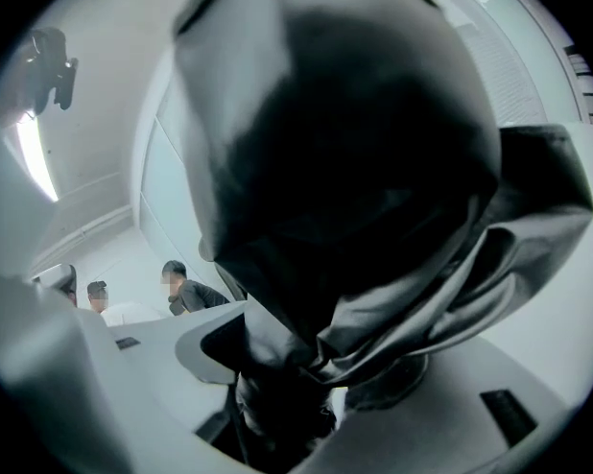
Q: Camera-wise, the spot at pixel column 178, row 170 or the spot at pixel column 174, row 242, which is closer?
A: The spot at pixel column 178, row 170
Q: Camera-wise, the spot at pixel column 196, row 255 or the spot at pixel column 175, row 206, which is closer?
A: The spot at pixel column 175, row 206
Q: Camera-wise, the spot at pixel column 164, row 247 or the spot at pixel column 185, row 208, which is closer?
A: The spot at pixel column 185, row 208
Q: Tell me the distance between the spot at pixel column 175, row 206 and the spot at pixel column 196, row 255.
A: ~0.50 meters
